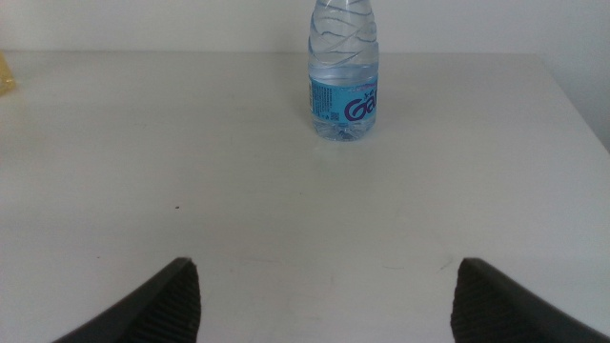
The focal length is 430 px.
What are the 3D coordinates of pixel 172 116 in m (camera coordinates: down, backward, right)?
(-0.060, -0.483, -0.148)

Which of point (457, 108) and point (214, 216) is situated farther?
point (457, 108)

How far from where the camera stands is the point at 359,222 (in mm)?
334

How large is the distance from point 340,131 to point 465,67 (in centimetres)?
23.8

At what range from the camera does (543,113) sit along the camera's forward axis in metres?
0.454

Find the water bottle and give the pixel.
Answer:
[344,70]

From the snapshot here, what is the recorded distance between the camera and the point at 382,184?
0.371 m

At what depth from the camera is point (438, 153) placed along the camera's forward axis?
15.89 inches

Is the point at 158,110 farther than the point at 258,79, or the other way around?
the point at 258,79

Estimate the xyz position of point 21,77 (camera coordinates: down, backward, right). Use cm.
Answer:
(-12.7, -59.2, -38.9)

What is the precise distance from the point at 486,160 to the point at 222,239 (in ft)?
0.799

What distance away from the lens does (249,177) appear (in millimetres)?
387

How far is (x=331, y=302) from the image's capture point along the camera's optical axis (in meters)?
0.275

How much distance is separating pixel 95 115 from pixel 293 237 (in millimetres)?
306

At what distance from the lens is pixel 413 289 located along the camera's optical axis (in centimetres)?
28.1

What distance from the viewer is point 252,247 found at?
31.8cm

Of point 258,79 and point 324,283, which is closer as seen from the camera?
point 324,283

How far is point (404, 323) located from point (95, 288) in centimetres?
20.5
